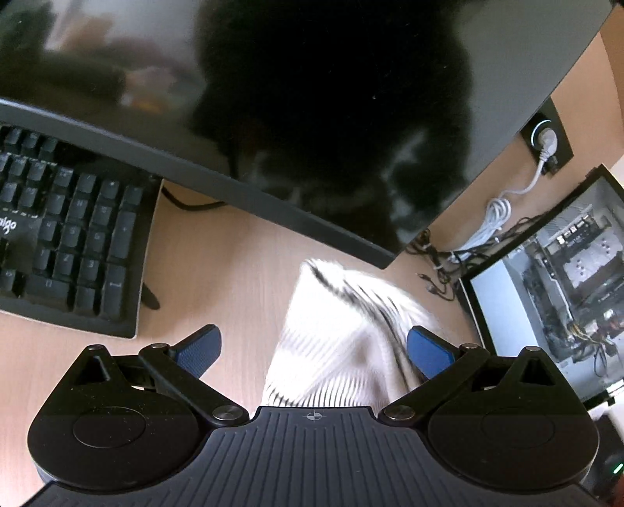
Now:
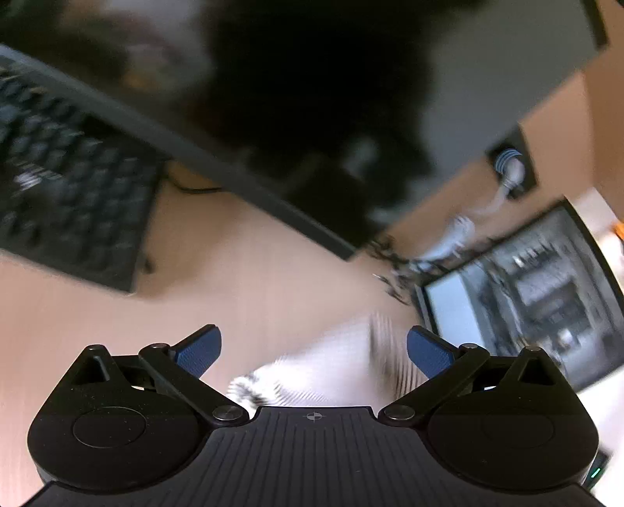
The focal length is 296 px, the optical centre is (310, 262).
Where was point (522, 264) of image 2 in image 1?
[564, 242]
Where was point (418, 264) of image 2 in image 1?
[458, 255]
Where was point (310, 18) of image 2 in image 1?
out of view
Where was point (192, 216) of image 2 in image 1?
[198, 236]
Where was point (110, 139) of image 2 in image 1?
[90, 165]
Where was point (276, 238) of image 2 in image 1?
[300, 247]
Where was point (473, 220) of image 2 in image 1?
[512, 202]
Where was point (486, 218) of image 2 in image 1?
[524, 198]
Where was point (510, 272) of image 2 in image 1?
[553, 252]
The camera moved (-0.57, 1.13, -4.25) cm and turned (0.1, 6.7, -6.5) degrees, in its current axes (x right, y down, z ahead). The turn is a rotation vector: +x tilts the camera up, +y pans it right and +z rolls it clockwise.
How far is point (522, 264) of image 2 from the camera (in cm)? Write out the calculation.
In image 1: (564, 242)
Lens distortion: too large to triangulate
Depth ≈ 46.0 cm
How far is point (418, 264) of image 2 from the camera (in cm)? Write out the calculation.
In image 1: (458, 255)
Lens distortion: too large to triangulate
Depth ≈ 62.9 cm
